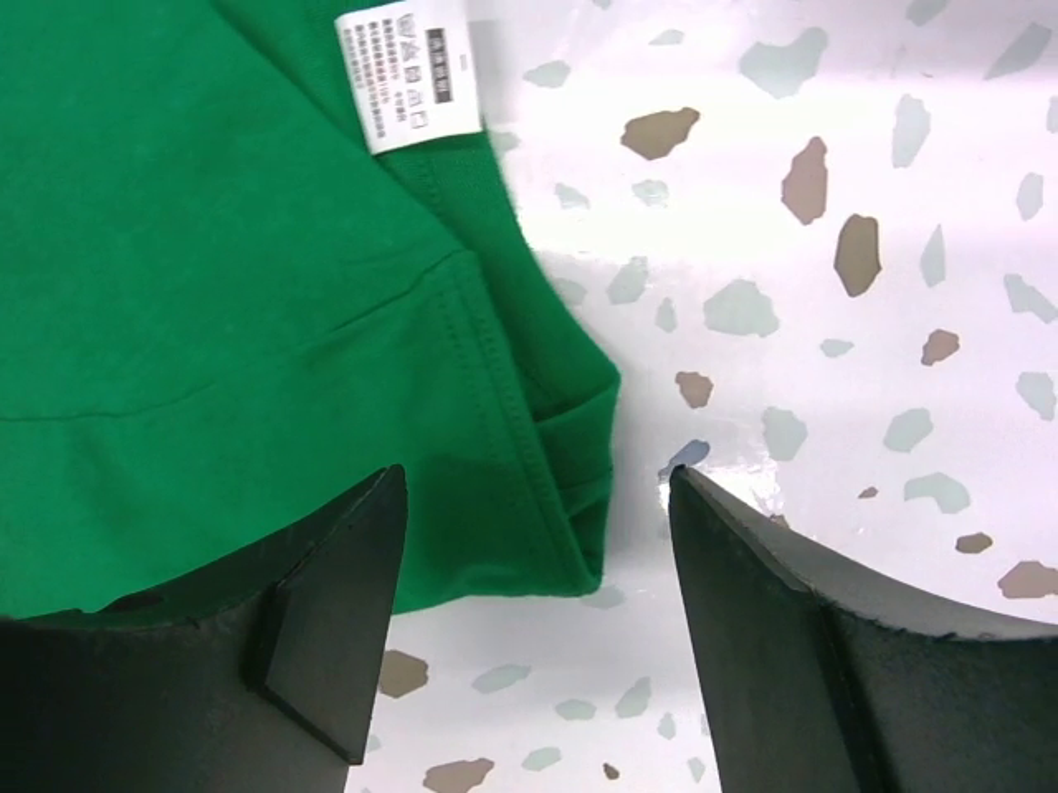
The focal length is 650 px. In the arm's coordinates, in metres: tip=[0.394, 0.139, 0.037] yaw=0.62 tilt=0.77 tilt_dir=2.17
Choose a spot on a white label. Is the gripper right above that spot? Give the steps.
White label: at (409, 65)
Going straight down, the gripper lands at: (535, 473)
Error right in the picture ≈ -0.030 m
Error up in the picture ≈ 0.098 m
Picture right, in the arm's axes = (cos(yaw), sin(yaw)) = (cos(0.62), sin(0.62)) = (0.814, 0.581)
Picture up, in the arm's axes = (-sin(yaw), cos(yaw)) = (-0.581, 0.814)
Move = error right × picture right + error up × picture up = -0.030 × (0.814, 0.581) + 0.098 × (-0.581, 0.814) = (-0.081, 0.062) m
Target = tip + move = (0.394, 0.139) + (-0.081, 0.062) = (0.313, 0.201) m
Length of the move = √((-0.081)² + 0.062²) = 0.102 m
Lined up (within 0.02 m)? 0.102 ≥ 0.02, so no
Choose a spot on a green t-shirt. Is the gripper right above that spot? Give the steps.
Green t-shirt: at (258, 313)
Going straight down, the gripper lands at: (535, 473)
Error right in the picture ≈ -0.068 m
Error up in the picture ≈ 0.040 m
Picture right, in the arm's axes = (cos(yaw), sin(yaw)) = (cos(0.62), sin(0.62)) = (0.814, 0.581)
Picture up, in the arm's axes = (-sin(yaw), cos(yaw)) = (-0.581, 0.814)
Move = error right × picture right + error up × picture up = -0.068 × (0.814, 0.581) + 0.040 × (-0.581, 0.814) = (-0.079, -0.007) m
Target = tip + move = (0.394, 0.139) + (-0.079, -0.007) = (0.315, 0.132) m
Length of the move = √((-0.079)² + (-0.007)²) = 0.079 m
Lined up (within 0.02 m)? 0.079 ≥ 0.02, so no
